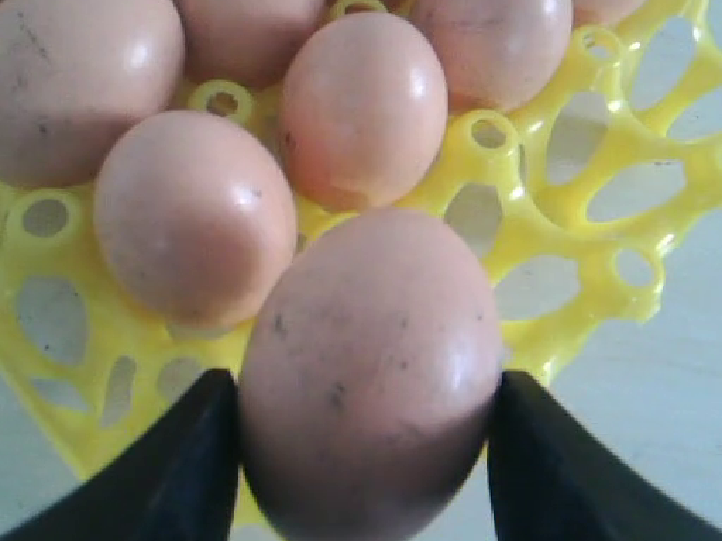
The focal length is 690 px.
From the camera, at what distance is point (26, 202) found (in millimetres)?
164

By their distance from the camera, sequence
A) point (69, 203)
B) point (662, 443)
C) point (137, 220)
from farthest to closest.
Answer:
1. point (662, 443)
2. point (69, 203)
3. point (137, 220)

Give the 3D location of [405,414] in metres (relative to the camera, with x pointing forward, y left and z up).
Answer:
(0.099, -0.006, -0.020)

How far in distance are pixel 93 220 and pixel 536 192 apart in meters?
0.13

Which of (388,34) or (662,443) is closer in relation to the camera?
(388,34)

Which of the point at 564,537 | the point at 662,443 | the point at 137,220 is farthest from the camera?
the point at 662,443

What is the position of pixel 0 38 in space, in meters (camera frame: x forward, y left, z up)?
(0.153, 0.079, 0.051)

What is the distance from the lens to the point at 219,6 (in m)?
0.17

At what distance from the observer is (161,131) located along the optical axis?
144mm

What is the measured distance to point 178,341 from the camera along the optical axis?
16.6 centimetres

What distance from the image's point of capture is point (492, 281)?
19.8 centimetres

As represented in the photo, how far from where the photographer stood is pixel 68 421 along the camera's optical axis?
17.0cm

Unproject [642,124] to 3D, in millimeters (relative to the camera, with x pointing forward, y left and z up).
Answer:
(195, -80, 41)

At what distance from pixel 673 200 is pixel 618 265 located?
0.02 metres

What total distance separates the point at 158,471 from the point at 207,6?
0.13 meters

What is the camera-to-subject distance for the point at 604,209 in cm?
22.4

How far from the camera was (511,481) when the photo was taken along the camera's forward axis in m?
0.11

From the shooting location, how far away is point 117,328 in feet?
0.56

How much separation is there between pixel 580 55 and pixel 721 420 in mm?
120

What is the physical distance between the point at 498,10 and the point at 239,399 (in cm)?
11.4

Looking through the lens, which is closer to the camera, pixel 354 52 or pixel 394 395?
pixel 394 395

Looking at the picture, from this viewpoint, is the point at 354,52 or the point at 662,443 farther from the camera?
the point at 662,443

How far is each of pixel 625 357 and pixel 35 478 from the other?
0.569 ft
